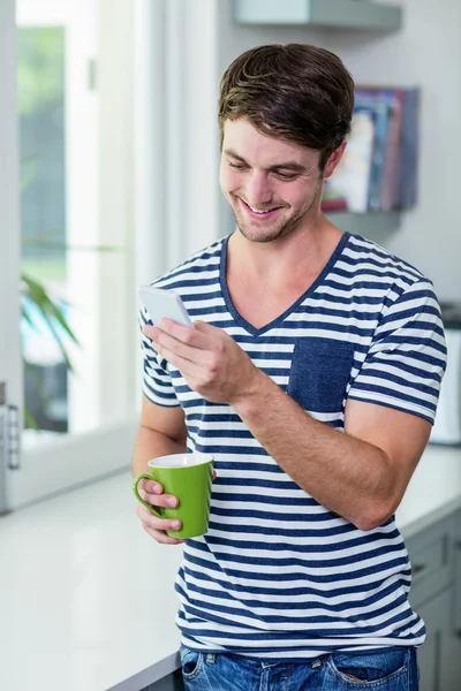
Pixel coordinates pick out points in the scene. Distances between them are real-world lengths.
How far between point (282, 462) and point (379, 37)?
111 inches

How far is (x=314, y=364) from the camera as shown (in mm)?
1899

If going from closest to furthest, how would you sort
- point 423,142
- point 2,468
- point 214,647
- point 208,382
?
point 208,382 → point 214,647 → point 2,468 → point 423,142

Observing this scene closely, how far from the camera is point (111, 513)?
310 centimetres

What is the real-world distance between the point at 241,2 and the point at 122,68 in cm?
34

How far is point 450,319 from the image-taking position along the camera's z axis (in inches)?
156

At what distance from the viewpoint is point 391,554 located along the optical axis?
1.98m

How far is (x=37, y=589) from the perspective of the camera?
2.49 meters

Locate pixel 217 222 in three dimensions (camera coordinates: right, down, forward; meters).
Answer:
(-0.03, -0.28, 3.76)

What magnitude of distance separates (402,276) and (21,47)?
4.85ft

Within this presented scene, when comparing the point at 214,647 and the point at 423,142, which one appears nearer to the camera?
the point at 214,647

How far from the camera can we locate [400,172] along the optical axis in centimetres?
423

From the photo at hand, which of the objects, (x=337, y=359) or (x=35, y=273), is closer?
(x=337, y=359)

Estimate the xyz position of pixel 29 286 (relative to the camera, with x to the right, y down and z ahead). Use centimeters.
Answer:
(-40, -12, 328)

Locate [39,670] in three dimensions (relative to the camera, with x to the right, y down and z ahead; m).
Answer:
(-0.24, 0.41, 2.07)

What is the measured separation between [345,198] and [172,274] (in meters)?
2.00

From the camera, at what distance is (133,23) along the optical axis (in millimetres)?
3617

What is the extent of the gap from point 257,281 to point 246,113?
0.83 ft

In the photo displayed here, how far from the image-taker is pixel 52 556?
2715 mm

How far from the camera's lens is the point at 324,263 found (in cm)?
199

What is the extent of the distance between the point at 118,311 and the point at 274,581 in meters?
1.82

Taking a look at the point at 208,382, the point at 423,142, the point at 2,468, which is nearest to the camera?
the point at 208,382

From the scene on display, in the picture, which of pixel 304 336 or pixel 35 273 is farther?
pixel 35 273
